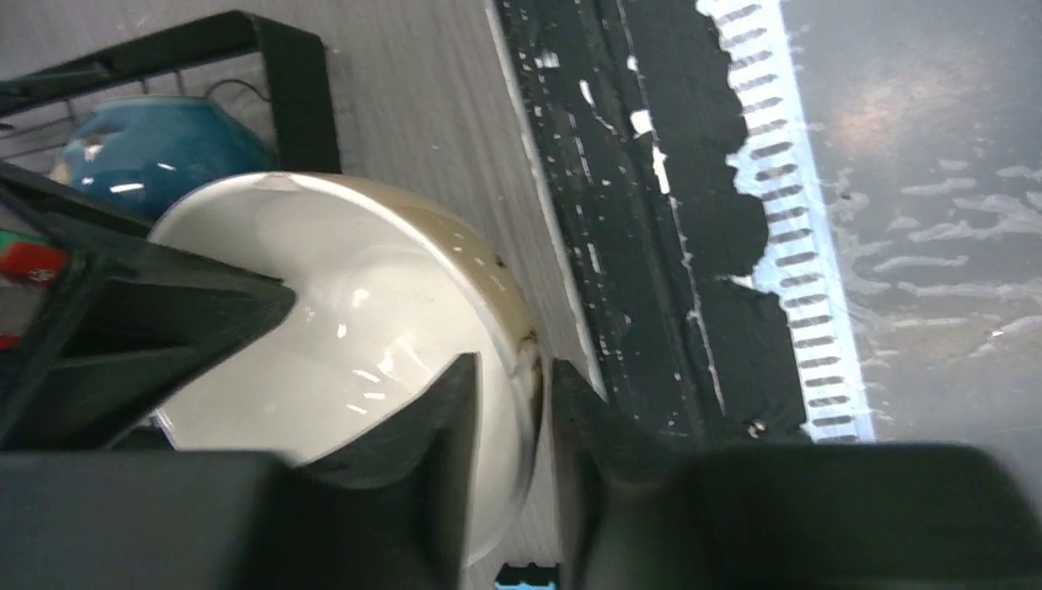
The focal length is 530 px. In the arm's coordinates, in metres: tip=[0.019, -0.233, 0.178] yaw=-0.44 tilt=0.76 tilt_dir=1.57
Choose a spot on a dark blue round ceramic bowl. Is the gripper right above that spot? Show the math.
Dark blue round ceramic bowl: pixel (154, 146)
Where the gripper would land: (626, 275)
Offset right in the image: about -0.215 m
Offset up in the image: about 0.069 m
Image right, in the arm's axes = (cos(yaw), sin(yaw)) = (cos(-0.44), sin(-0.44)) = (0.905, -0.426)
Image up, in the arm's axes = (-sin(yaw), cos(yaw)) = (0.426, 0.905)
Move = offset right * image right + offset up * image up = -0.215 * (0.905, -0.426) + 0.069 * (0.426, 0.905) = (-0.165, 0.154) m
Target = tip + move = (0.019, -0.233) + (-0.165, 0.154) = (-0.146, -0.079) m
Length of the move = sqrt((-0.165)^2 + 0.154^2) = 0.226 m
Lined up (within 0.02 m)? 0.226 >= 0.02, so no
